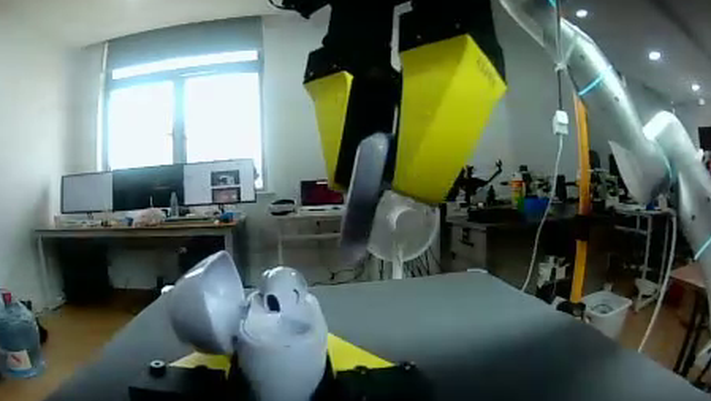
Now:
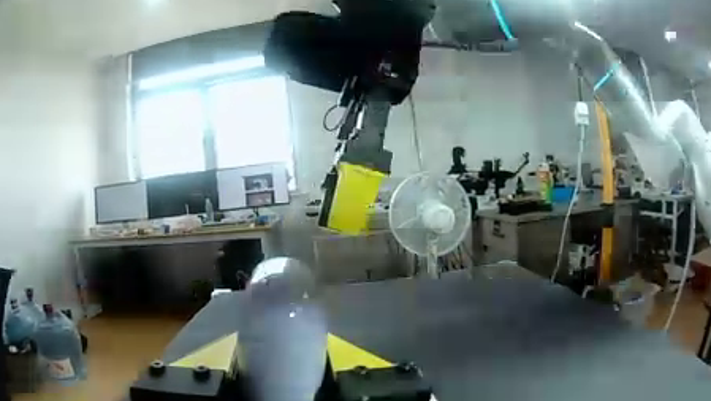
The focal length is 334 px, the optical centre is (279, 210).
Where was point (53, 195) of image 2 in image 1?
[19, 182]
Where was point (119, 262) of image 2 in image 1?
[81, 253]
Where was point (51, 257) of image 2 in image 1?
[14, 245]
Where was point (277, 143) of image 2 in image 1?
[247, 140]
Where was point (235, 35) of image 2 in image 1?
[212, 29]
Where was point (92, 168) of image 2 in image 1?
[61, 156]
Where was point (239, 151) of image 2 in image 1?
[208, 146]
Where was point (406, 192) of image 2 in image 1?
hidden
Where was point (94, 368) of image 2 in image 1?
[52, 361]
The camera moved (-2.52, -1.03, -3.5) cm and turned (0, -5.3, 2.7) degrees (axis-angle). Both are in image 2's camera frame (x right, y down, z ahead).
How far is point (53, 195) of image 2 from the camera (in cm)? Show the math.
Match in image 1: (19, 182)
Lens distortion: too large to triangulate
Depth by eye ≈ 225.0 cm
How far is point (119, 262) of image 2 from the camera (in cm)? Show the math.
Match in image 1: (81, 253)
Lens distortion: too large to triangulate
Depth by eye ≈ 282.1 cm
